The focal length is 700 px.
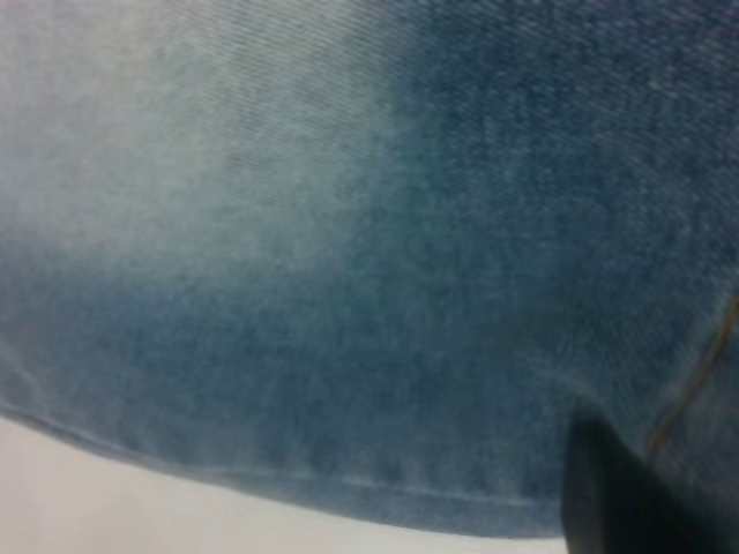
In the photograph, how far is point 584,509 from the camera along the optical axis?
110 millimetres

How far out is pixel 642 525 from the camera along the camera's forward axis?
0.296 ft

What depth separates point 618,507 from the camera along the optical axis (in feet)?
0.311

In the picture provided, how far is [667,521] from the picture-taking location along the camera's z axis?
9.2 centimetres

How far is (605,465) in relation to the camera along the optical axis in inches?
4.17

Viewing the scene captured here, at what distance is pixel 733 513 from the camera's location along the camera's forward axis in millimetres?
103

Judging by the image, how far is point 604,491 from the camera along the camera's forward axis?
9.9cm
